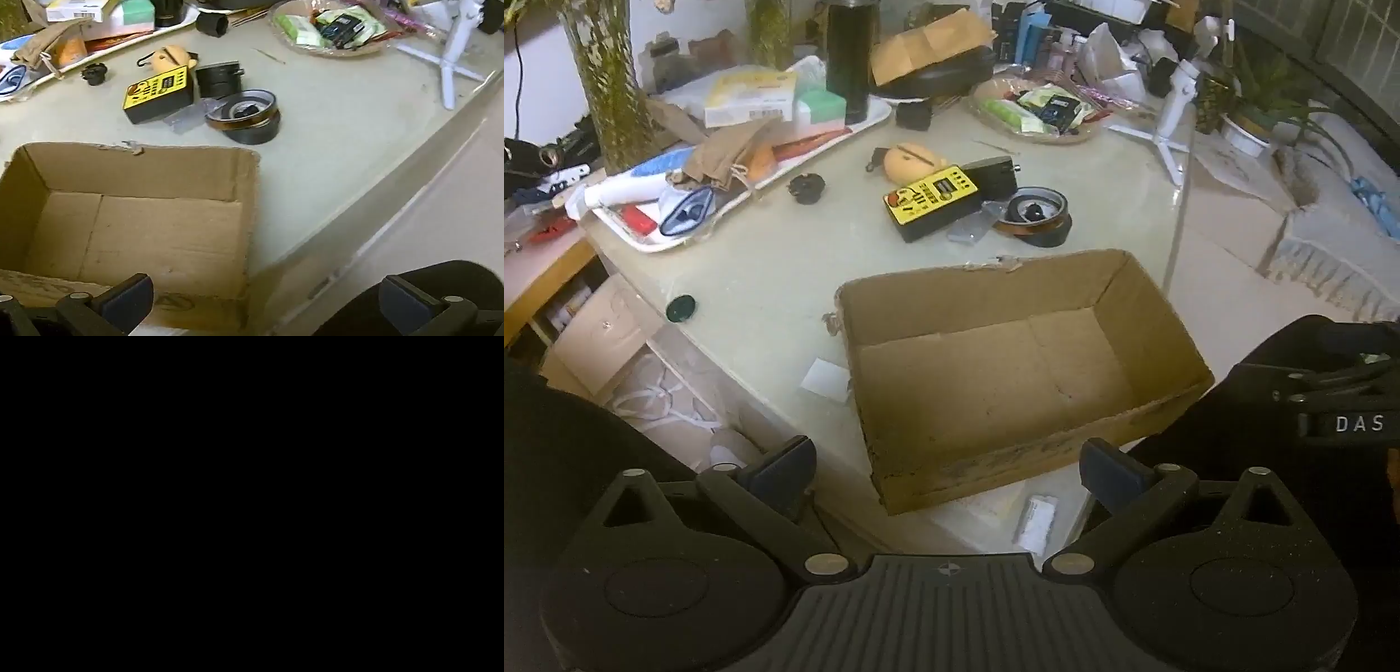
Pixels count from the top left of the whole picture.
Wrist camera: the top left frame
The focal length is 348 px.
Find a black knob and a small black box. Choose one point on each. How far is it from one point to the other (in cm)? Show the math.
Black knob: pixel (94, 73), depth ~ 44.9 cm
Small black box: pixel (219, 78), depth ~ 40.8 cm
Offset across the image ~ 20.3 cm
Depth offset = 44.9 - 40.8 = 4.1 cm
Distance = sqrt(offset across the image**2 + depth offset**2) = sqrt(20.3**2 + 4.1**2) = 20.7 cm
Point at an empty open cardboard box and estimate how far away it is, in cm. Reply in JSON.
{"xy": [124, 223], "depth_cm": 31.4}
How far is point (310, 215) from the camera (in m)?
0.35
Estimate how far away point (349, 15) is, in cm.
55.9
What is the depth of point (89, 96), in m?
0.44
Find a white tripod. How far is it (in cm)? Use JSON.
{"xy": [457, 43], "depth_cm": 51.3}
